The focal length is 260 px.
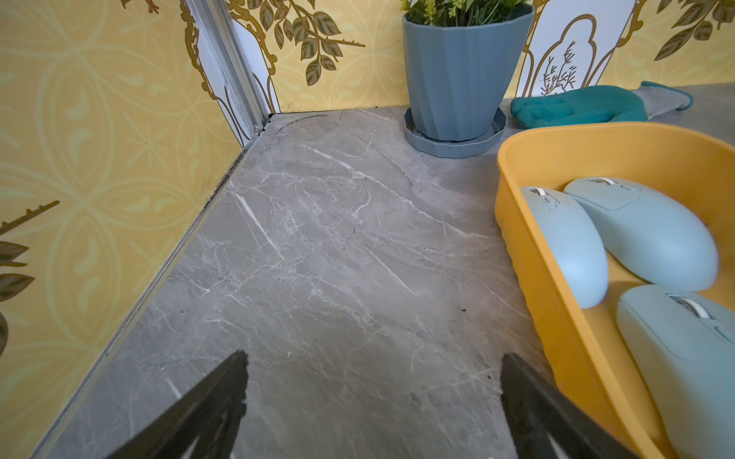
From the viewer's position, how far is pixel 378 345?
0.612 ft

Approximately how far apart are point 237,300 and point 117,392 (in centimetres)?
9.3

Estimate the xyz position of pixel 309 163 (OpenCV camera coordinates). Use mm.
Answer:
(-82, -76, 349)

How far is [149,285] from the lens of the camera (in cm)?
29.6

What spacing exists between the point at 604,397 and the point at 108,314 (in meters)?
0.386

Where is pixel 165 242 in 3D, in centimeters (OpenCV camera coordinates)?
(-25.2, 2.3, 31.6)

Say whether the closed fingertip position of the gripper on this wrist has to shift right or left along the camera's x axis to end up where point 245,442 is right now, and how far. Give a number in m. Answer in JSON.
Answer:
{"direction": "left", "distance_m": 0.077}

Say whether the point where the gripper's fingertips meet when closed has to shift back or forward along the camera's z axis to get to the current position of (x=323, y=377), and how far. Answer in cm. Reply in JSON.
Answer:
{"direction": "forward", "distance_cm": 8.1}

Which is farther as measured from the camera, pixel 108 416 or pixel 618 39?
pixel 618 39

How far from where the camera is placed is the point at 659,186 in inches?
8.73

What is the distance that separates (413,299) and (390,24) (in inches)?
14.90

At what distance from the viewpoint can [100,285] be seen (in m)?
0.249

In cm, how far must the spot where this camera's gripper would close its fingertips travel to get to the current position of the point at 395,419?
8.9

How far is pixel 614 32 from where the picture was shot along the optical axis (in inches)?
14.77

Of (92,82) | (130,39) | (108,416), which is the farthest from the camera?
(130,39)

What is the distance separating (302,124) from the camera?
16.54 inches

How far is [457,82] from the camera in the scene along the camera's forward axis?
26.9 cm

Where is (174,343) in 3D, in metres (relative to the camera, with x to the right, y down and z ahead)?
(-0.155, 0.090, 0.204)

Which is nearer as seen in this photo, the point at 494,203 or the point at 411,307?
the point at 411,307

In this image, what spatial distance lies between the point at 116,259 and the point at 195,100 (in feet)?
0.730

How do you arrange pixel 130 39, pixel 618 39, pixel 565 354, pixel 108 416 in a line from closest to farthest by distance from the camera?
pixel 565 354 → pixel 108 416 → pixel 130 39 → pixel 618 39

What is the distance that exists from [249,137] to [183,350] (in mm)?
367

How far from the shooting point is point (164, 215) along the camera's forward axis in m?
0.315

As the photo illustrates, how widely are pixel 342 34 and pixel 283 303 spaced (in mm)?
383

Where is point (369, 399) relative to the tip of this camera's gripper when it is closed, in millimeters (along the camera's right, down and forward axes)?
(0, 56, 70)

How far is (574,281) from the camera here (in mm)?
177

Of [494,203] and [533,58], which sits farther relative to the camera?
[533,58]
